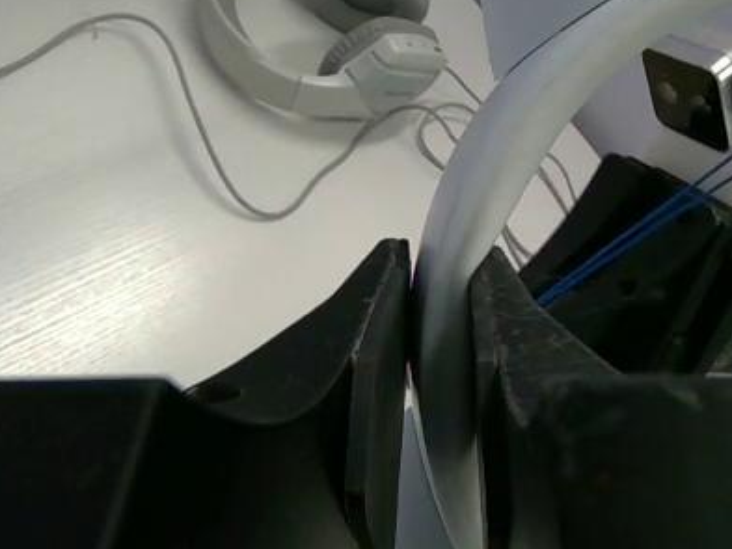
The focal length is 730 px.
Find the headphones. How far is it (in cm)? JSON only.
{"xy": [386, 58], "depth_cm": 57.7}
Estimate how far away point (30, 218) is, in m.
0.432
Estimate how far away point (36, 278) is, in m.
0.416
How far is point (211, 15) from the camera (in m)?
0.559
